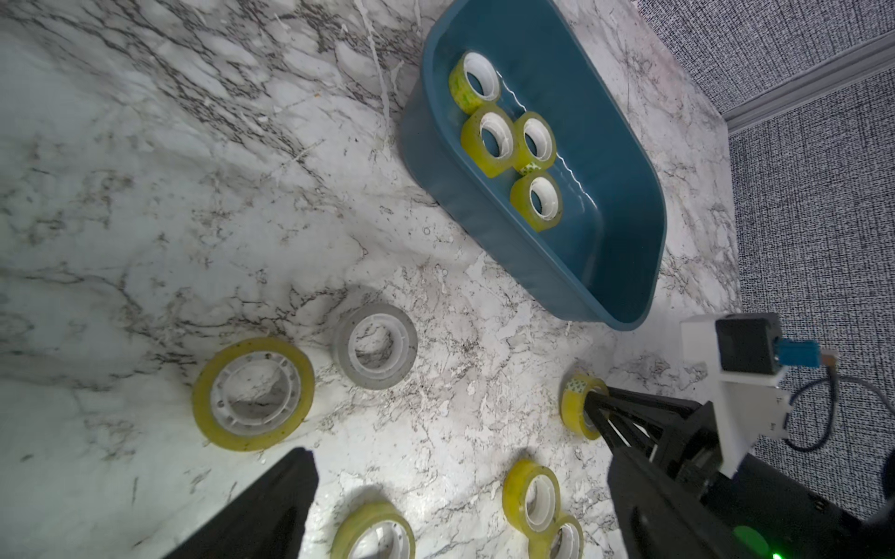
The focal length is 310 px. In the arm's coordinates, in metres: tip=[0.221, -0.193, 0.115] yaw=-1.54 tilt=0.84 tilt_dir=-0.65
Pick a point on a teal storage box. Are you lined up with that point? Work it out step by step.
Teal storage box: pixel (625, 203)
Spot straight below the gripper: (352, 401)
Error right in the image: about 0.237 m
Error up in the image: about 0.152 m
Image right, in the arm's axes = (cos(yaw), sin(yaw)) = (cos(-1.54), sin(-1.54)) = (0.031, -1.000)
Image up, in the arm's axes = (-sin(yaw), cos(yaw)) = (1.000, 0.031)
Move = error right * image right + error up * image up = 0.237 * (0.031, -1.000) + 0.152 * (1.000, 0.031) = (0.159, -0.232) m
Goal = tip + move = (0.221, -0.193) + (0.159, -0.232) = (0.380, -0.425) m
Distance to move = sqrt(0.159^2 + (-0.232)^2) = 0.281 m
Lined up (within 0.02 m)? 0.281 >= 0.02, so no
